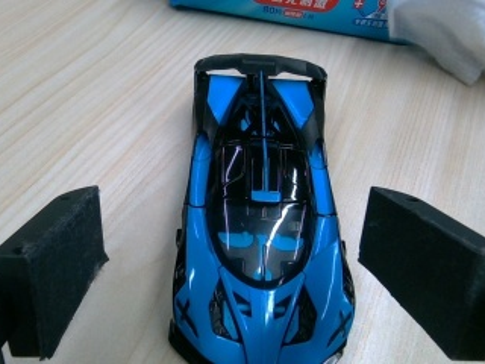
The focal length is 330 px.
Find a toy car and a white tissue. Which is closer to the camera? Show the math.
Toy car: at (264, 298), depth ~ 11.9 cm
White tissue: at (467, 31), depth ~ 19.0 cm
Depths: 11.9 < 19.0
Closer: toy car
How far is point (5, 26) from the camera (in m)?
0.240
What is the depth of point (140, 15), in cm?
24.8
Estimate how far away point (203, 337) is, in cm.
11.6
